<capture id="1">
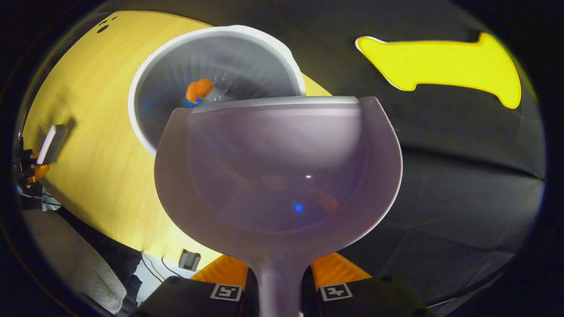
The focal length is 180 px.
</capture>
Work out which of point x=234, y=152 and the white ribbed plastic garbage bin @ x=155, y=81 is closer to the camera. point x=234, y=152
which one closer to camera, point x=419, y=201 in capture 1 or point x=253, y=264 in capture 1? point x=253, y=264 in capture 1
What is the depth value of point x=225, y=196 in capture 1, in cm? 15.6
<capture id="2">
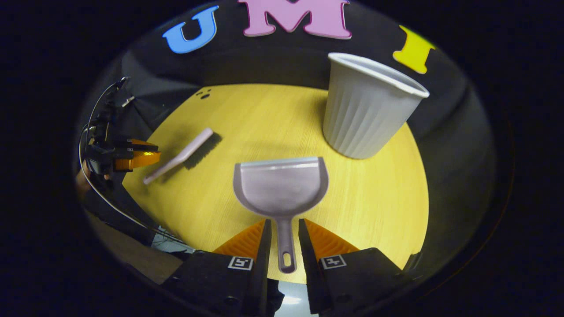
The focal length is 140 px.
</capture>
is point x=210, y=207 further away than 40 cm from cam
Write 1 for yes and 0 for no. 0
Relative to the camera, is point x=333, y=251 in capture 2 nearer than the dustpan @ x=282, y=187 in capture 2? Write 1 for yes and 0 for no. 1
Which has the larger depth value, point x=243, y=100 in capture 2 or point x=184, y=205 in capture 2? point x=243, y=100 in capture 2
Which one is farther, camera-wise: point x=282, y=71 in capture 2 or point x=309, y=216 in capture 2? point x=282, y=71 in capture 2
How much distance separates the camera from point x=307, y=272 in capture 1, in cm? 8.5
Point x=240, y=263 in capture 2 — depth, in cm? 6.1
